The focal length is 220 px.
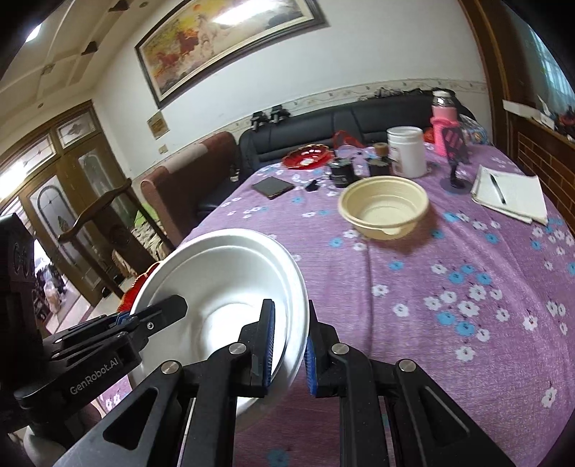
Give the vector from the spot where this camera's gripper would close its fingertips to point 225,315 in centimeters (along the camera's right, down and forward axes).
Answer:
(-4.7, 1.6, 3.4)

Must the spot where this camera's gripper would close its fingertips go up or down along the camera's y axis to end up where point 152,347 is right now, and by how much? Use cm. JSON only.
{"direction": "down", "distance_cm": 4.0}

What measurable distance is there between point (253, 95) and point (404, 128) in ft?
5.360

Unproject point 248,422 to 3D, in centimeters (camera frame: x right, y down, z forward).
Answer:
(-1.5, 7.6, 7.3)

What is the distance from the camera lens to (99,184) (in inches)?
88.11

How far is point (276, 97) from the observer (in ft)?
4.989

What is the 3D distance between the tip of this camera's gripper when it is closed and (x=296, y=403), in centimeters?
12.4

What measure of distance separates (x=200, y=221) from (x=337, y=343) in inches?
63.47

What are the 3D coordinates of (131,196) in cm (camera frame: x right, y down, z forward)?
(-69.9, -23.7, 81.9)

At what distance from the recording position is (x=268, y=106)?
1.594m

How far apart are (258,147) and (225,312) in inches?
66.00

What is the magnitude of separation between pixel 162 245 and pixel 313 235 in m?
1.605

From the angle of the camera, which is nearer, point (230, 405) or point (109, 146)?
point (230, 405)

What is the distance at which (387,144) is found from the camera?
0.389 m

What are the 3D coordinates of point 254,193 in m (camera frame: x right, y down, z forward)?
(-0.086, -0.162, 0.638)

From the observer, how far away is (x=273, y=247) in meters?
0.128

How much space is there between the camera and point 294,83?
1.397m

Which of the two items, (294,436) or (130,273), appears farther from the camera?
(130,273)

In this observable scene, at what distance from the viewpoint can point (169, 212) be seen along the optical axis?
132.9cm

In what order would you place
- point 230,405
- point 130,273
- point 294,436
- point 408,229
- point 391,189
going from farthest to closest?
point 130,273 → point 391,189 → point 408,229 → point 294,436 → point 230,405

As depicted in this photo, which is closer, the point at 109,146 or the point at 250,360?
the point at 250,360

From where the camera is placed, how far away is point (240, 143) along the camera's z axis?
1.668 metres

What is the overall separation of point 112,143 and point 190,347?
144.70 inches

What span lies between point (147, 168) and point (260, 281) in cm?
320.4

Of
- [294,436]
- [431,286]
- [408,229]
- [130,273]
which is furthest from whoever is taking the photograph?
[130,273]

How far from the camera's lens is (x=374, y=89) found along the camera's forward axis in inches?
48.60

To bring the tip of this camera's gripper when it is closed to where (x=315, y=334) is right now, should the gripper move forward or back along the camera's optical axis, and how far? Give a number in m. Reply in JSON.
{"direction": "back", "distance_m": 0.040}
